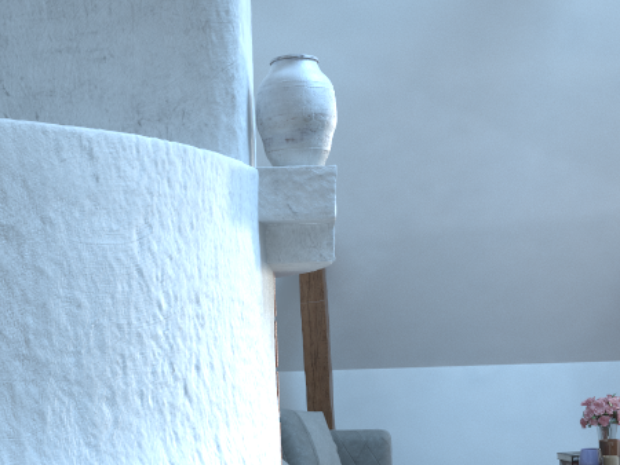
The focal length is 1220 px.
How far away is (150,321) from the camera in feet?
7.83

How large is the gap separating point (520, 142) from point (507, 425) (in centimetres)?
203

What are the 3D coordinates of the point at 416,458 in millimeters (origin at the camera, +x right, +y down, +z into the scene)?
(711, 1511, 8103)

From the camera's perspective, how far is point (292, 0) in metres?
6.67

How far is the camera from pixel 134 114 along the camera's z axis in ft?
9.73

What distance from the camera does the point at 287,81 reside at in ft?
9.86

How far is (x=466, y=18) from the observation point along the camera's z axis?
6.65 meters

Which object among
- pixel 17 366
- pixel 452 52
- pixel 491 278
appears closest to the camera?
pixel 17 366

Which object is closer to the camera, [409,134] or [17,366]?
[17,366]

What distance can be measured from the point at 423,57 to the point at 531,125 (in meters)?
0.74

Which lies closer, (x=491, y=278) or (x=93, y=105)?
(x=93, y=105)

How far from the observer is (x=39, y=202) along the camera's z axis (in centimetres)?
219

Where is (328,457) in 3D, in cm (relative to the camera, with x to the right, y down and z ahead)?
(11, 128, 687)

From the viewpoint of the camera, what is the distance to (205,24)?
2966 millimetres

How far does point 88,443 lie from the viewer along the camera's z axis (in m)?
2.20

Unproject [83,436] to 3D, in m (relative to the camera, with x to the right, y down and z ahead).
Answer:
(-0.41, 0.37, 2.20)

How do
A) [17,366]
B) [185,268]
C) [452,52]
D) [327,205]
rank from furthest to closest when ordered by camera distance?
[452,52]
[327,205]
[185,268]
[17,366]

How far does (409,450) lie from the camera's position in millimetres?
8116

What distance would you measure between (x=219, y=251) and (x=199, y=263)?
10 cm

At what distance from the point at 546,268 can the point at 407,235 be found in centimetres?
88

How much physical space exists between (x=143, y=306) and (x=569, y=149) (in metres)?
5.06

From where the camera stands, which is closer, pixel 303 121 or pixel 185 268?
pixel 185 268

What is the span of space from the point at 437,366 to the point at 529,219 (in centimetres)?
132
